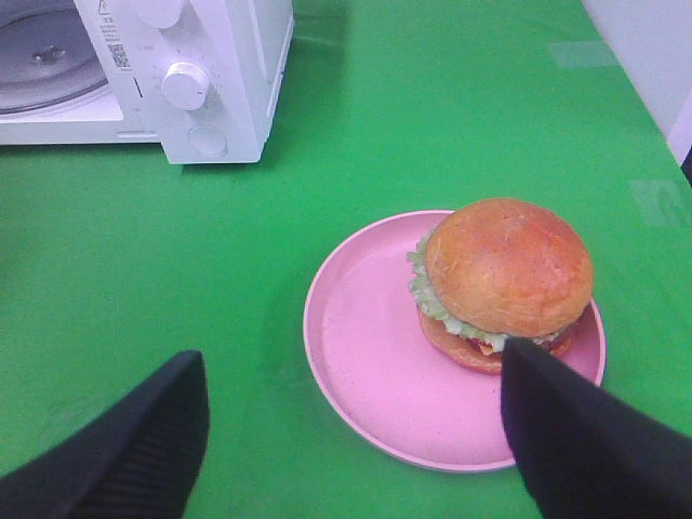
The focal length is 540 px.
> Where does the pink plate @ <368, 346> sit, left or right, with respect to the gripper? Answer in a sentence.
Compared with the jaws, the pink plate @ <368, 346> is off to the right.
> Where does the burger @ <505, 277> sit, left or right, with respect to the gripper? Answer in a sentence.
Compared with the jaws, the burger @ <505, 277> is off to the right.
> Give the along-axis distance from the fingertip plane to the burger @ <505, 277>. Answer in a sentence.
The approach depth from the fingertips to the burger @ <505, 277> is about 19.8 centimetres.
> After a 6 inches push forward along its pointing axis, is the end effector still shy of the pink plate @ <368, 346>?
Yes.
